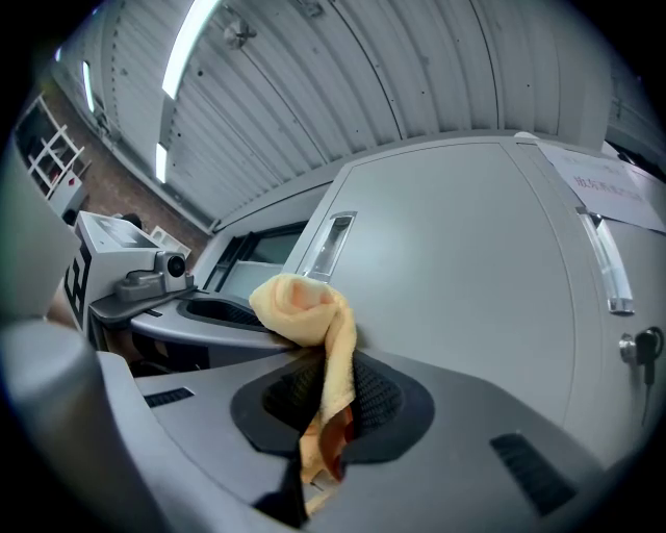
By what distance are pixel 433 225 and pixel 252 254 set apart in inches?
111.68

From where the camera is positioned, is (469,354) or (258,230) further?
(258,230)

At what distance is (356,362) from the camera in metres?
0.090

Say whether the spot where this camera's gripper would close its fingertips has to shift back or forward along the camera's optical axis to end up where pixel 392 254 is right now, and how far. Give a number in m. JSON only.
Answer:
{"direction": "forward", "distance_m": 0.030}

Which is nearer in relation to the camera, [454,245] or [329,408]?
[329,408]

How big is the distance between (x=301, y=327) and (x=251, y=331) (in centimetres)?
3.0

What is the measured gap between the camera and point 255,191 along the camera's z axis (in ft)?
6.843

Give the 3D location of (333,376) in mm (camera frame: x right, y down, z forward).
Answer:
(-1, 69, 88)

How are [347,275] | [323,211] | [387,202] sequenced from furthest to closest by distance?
[323,211], [387,202], [347,275]

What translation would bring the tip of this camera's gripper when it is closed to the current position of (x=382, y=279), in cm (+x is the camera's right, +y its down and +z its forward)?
(4.7, -4.2, 2.4)

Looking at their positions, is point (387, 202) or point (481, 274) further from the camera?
point (387, 202)

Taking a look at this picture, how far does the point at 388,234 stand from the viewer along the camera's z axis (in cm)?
15.1

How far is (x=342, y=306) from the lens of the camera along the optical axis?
0.111m

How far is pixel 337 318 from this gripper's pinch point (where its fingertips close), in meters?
0.019

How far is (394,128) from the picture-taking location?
89.7 cm

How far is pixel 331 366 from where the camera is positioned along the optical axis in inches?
3.61

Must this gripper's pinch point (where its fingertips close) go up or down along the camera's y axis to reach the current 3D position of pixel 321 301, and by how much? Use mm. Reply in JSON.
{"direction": "up", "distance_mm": 32}

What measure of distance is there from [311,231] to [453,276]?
184mm

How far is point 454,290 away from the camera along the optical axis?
0.311 feet

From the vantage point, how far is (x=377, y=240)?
0.155m

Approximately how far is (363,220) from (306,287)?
0.125 m

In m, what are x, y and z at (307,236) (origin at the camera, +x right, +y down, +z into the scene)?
(-0.041, -0.043, 0.224)

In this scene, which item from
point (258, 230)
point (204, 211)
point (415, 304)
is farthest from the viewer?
point (204, 211)

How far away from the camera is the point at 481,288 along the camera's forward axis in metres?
0.085

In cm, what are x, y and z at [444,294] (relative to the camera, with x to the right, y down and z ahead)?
(7.7, 1.9, 9.8)

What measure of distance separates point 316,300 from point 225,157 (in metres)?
2.552

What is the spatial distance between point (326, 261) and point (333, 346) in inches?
3.84
